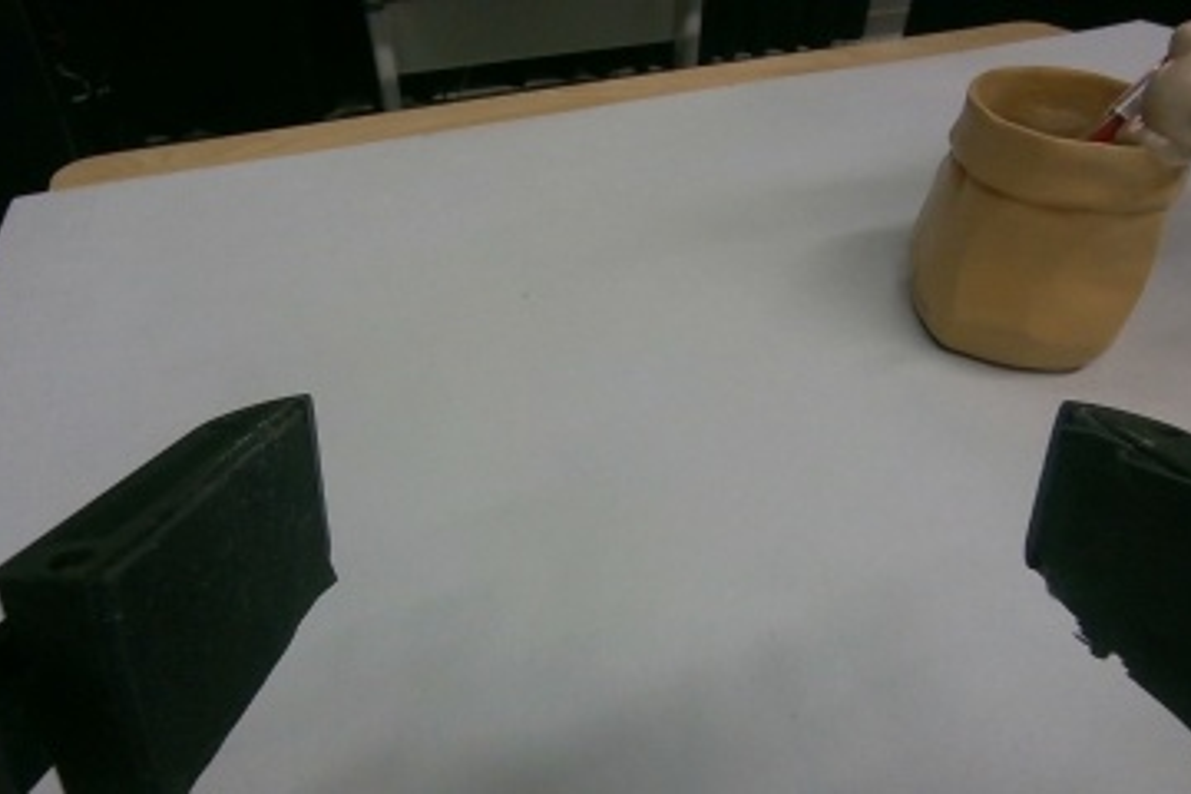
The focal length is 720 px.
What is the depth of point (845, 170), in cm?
37.4
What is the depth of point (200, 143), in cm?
44.6
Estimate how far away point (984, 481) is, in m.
0.21
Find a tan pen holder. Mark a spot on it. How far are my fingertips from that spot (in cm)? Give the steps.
Where the fingertips would meet: pixel (670, 445), depth ≈ 11.4 cm
Tan pen holder: pixel (1040, 223), depth ≈ 22.0 cm
Ahead = object depth - fingertip depth = 22.0 - 11.4 = 10.6 cm
Right of the fingertips ≈ 12.3 cm
Down from the fingertips ≈ -6.1 cm
Distance = sqrt(ahead^2 + right^2 + down^2) = sqrt(10.6^2 + 12.3^2 + (-6.1)^2) = 17.3 cm
